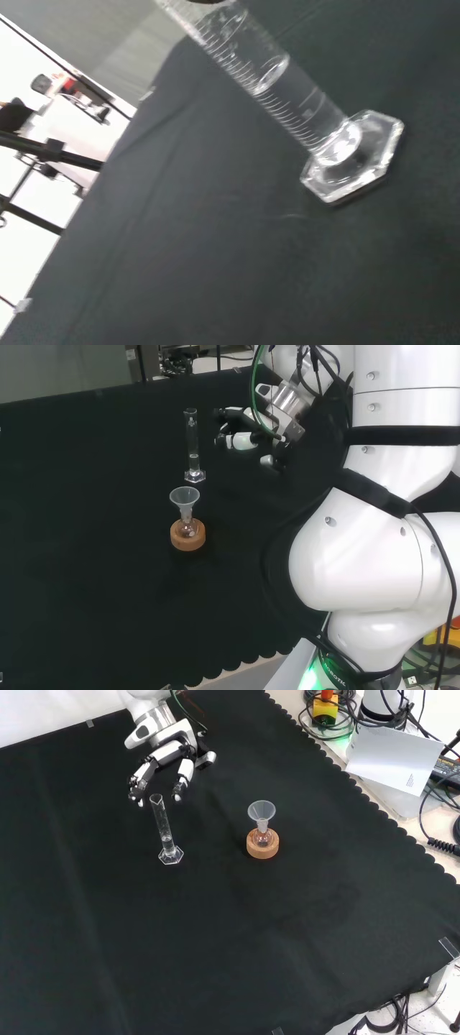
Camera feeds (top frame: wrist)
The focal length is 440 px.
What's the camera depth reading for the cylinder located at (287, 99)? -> 8.5 inches
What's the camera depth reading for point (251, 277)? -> 9.9 inches
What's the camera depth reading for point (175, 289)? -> 12.0 inches
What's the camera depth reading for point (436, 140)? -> 8.3 inches
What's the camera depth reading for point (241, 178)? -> 13.1 inches
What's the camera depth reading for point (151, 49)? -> 71.8 inches
